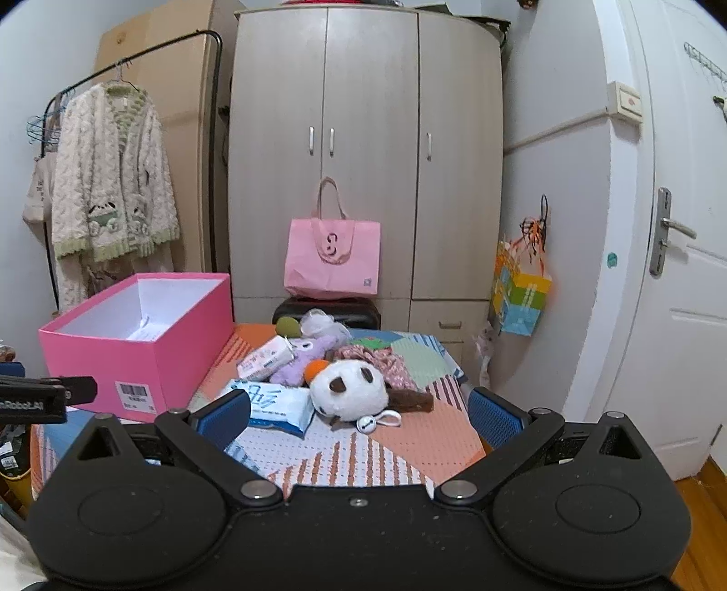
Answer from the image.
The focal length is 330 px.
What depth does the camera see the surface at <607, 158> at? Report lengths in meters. 0.565 meters, roughly.
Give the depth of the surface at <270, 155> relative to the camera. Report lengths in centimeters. Estimated at 110.8 centimeters.
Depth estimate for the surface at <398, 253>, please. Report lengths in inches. About 49.6 inches from the camera.
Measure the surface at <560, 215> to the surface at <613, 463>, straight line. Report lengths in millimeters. I'd say 980 millimeters.
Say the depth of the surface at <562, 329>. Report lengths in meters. Roughly 0.806 meters from the viewpoint.
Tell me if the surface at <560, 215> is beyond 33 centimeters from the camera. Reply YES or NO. YES
